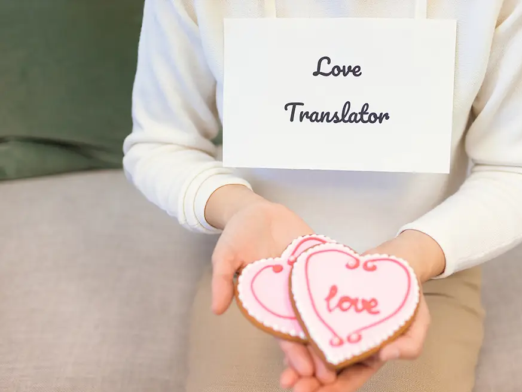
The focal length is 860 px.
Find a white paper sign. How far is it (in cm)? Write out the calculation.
Position in the image: (338, 94)
Endpoints: (225, 92), (452, 94)
Span in pixels = sqrt((452 - 225)^2 + (94 - 92)^2) = 227 px
Real span ≈ 25.4 cm
Distance from the camera = focal length * real span / span in pixels = 860 * 25.4 / 227 = 96.2 cm
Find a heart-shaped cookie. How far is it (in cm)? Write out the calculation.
Position in the image: (352, 301)
Endpoints: (290, 289), (414, 312)
Span in pixels = sqrt((414 - 290)^2 + (312 - 289)^2) = 126 px
Real span ≈ 12.4 cm
Distance from the camera = focal length * real span / span in pixels = 860 * 12.4 / 126 = 84.6 cm
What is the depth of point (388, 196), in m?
1.071
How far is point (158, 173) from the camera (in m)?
1.078
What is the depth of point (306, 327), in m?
0.832
